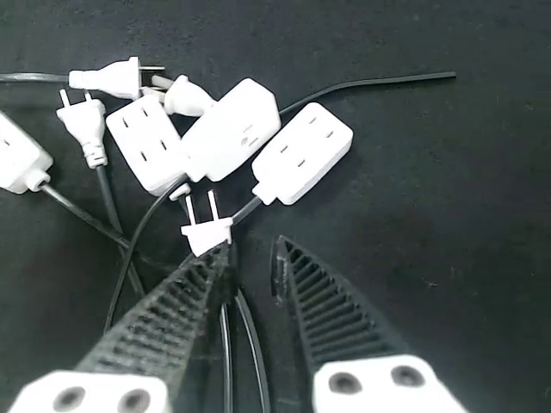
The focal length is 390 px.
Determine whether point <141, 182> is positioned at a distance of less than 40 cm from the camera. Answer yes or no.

Yes.

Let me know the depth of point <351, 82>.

22.1 cm.

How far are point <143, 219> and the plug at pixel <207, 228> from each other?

4.0 cm.

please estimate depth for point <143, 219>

20.8 cm.

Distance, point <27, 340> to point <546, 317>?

25.6 cm.

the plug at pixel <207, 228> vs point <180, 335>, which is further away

The plug at pixel <207, 228>.

